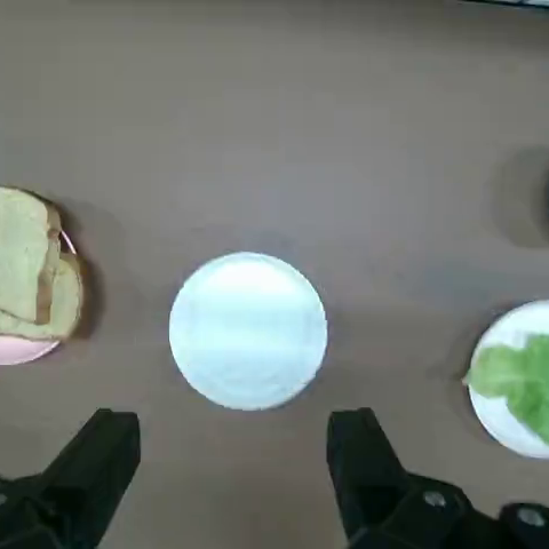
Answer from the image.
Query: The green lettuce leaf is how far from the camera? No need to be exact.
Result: Estimated at 52 cm.
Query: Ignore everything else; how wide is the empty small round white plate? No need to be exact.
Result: I'd put it at 19 cm.
